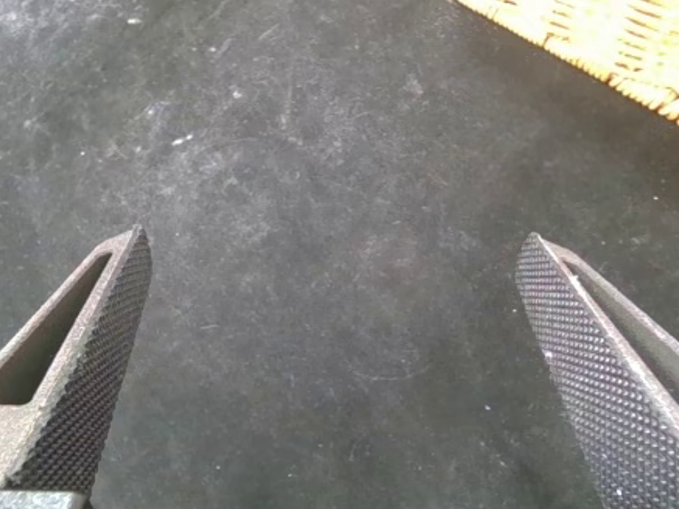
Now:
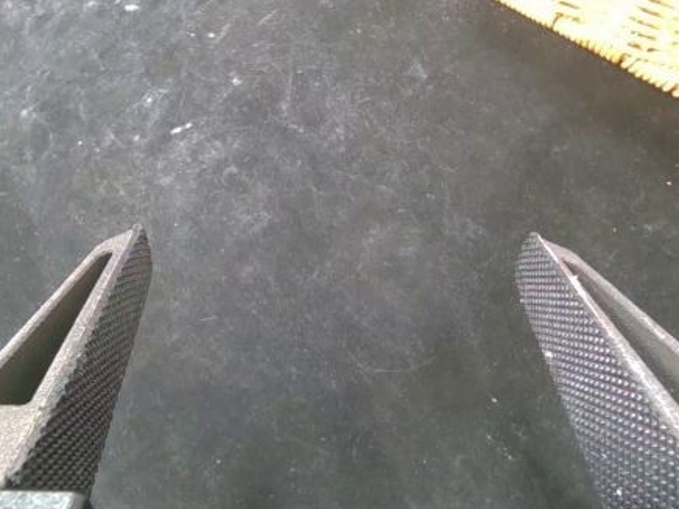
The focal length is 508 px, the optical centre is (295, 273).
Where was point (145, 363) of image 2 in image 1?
[146, 370]
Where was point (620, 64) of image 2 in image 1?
[608, 83]
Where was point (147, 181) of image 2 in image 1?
[148, 191]
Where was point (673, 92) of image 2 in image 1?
[659, 110]
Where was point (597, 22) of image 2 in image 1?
[586, 42]
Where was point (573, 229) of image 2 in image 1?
[564, 242]
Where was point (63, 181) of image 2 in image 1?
[65, 191]
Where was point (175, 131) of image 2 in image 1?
[176, 143]
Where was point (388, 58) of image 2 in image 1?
[385, 74]
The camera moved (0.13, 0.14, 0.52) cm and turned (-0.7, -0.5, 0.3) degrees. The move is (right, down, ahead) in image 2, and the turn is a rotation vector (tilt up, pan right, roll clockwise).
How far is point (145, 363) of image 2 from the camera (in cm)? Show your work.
Match in image 1: (146, 370)
Lens distortion: small
Without the rotation = (146, 370) rotated by (0.7, 0.5, -0.3) degrees = (152, 364)
Parallax in x = 152 - 145 = 7 px, too small to triangulate
Depth: about 22.5 cm
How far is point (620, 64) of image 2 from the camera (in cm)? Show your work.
Match in image 1: (608, 83)
Lens distortion: small
Without the rotation = (608, 83) rotated by (0.7, 0.5, -0.3) degrees = (615, 73)
Parallax in y = 73 - 64 = 9 px, too small to triangulate
Depth: about 20.1 cm
